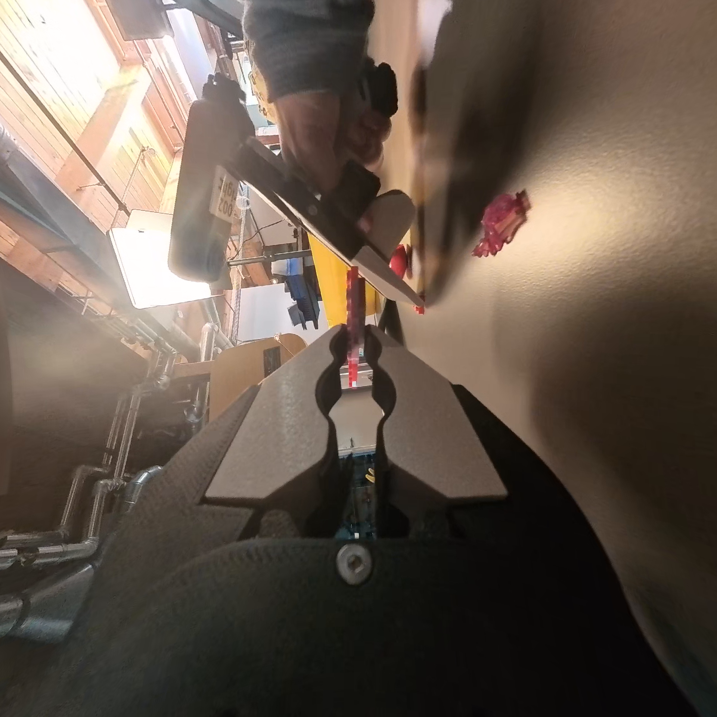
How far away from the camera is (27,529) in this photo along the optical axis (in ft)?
6.943

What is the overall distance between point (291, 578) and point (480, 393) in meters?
0.119

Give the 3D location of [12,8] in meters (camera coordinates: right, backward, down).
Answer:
(-3.227, -2.802, -3.261)

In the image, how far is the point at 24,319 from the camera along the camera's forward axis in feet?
7.106

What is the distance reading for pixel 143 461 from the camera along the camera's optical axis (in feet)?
10.322

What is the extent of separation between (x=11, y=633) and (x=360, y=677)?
3068mm

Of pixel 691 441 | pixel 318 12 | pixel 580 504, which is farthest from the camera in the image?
pixel 318 12

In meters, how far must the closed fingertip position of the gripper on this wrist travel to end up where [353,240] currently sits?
0.072

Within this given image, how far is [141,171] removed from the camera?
4404mm

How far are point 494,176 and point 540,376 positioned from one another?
7.3cm

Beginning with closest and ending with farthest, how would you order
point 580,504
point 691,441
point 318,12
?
point 691,441
point 580,504
point 318,12

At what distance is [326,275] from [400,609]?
50.0cm

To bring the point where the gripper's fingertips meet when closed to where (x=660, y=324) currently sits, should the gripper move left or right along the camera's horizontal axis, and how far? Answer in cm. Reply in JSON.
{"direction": "right", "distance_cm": 5.7}

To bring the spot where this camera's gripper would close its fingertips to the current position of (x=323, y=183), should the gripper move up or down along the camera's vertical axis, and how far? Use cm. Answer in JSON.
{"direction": "up", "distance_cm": 9.7}

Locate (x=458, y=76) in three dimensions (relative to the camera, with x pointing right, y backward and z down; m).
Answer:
(0.042, -0.127, -0.119)

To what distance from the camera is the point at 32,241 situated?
6.856 feet

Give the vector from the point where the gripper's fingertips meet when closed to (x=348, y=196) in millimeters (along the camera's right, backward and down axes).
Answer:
(-6, -40, -88)

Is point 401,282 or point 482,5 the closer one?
point 482,5

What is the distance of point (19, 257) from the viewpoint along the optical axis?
2454mm

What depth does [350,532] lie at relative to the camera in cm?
486.0

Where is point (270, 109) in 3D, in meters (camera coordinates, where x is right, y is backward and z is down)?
(-0.412, -1.403, -1.162)

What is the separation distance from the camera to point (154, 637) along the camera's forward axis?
1.66 inches

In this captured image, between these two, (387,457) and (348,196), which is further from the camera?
(348,196)

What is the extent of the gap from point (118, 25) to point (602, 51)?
3.093 metres

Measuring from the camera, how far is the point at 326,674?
39 mm

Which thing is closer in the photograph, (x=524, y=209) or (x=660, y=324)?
(x=660, y=324)
